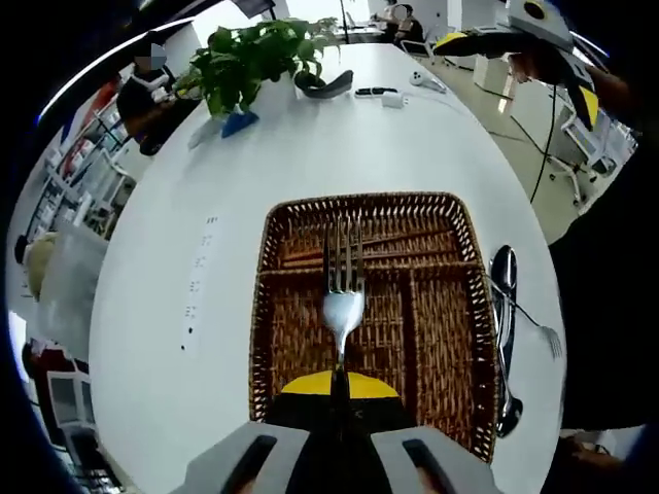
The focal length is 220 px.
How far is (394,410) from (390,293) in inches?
7.29

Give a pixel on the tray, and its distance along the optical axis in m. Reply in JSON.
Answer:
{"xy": [266, 339], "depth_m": 0.232}

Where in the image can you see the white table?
[154, 309]

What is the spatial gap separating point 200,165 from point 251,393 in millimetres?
551

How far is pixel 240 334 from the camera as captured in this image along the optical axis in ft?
0.852

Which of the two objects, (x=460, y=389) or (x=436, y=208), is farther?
(x=436, y=208)

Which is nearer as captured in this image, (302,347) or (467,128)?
(302,347)

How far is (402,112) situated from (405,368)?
1.714ft

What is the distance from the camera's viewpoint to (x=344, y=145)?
37.3cm

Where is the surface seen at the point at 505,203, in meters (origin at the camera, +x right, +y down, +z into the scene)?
(0.281, -0.110, 0.286)

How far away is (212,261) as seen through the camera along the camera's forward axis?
1.019 feet

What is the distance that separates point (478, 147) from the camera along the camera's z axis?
1.125 feet

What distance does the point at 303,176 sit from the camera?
1.156ft

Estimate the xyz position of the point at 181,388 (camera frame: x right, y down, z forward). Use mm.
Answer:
(-255, 193, 235)

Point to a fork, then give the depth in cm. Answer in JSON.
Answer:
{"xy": [343, 293], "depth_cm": 12.5}

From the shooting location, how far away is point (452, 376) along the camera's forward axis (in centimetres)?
20.3

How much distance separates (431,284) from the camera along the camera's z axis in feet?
0.806

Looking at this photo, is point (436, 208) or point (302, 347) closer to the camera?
point (302, 347)

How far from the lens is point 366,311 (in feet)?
0.797

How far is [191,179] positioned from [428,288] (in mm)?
571
